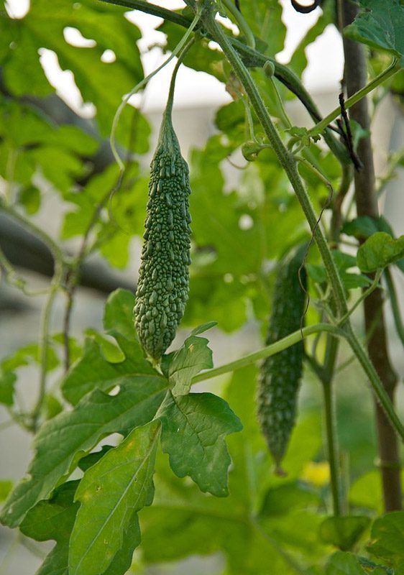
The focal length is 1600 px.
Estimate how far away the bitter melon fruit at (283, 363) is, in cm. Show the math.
Opposite edges: (307, 243), (274, 464)
True size ≈ 14.8 cm
Apparent size = √((307 − 274)² + (464 − 243)²) = 223 px
Distance from the camera = focal length × true size ÷ apparent size = 1600 × 14.8 ÷ 223 = 106.2 cm
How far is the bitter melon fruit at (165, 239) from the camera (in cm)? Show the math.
Opposite edges: (171, 120), (145, 351)
True size ≈ 12.8 cm
Apparent size = √((171 − 145)² + (351 − 120)²) = 232 px
Distance from the camera = focal length × true size ÷ apparent size = 1600 × 12.8 ÷ 232 = 88.3 cm
